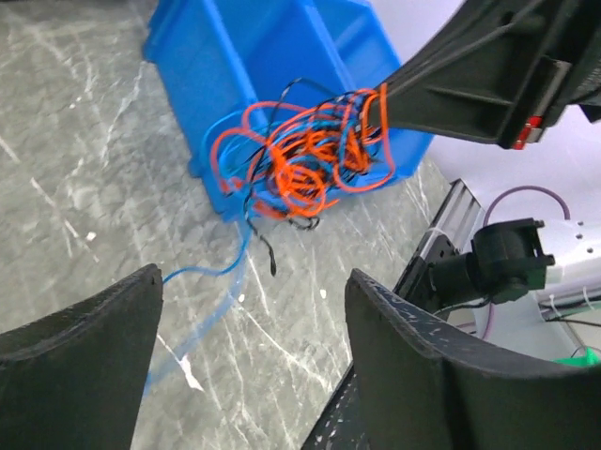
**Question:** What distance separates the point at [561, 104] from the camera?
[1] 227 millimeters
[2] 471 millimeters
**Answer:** [1] 227 millimeters

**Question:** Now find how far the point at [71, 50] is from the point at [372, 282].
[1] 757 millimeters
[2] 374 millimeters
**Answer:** [2] 374 millimeters

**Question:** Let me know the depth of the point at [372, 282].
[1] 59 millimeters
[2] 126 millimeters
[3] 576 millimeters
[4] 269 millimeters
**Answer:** [2] 126 millimeters

